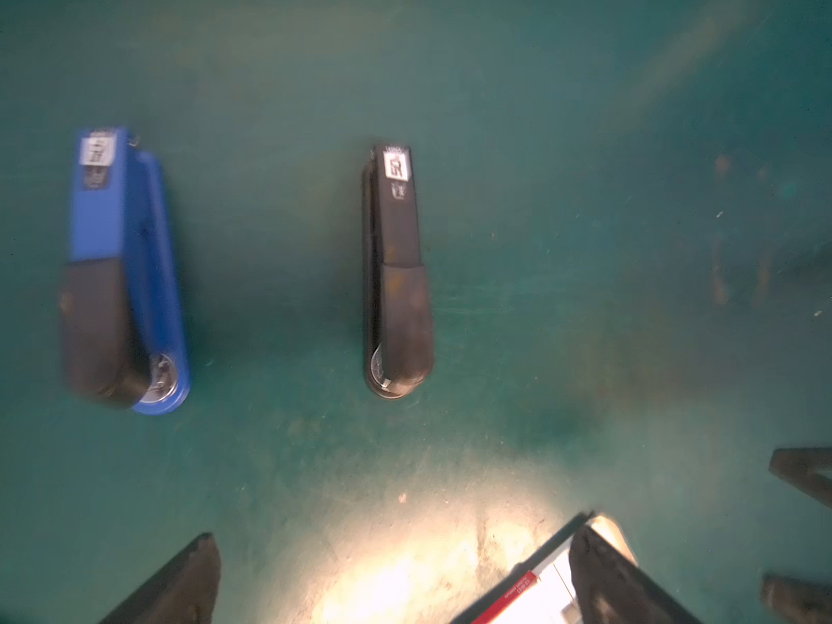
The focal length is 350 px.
Input: gripper pushed 22 cm where it points... still short of the blue stapler seen at 122,269?
Output: No.
Input: gripper pushed 30 cm where it points... still short of the black stapler seen at 398,269?
Output: No.
Input: Where is the blue stapler seen at 122,269 left-right relative to the gripper fingers, and how far?
Output: Left: 12.9 cm.
Input: For alignment with the black stapler seen at 398,269, how should the TCP move across and up or down in its own frame?
Output: Right: 0.6 cm / up: 3.1 cm.
Input: Measure how far the blue stapler seen at 122,269 sits above or below the gripper's centerline in the wrist view.
Output: Up: 3.7 cm.
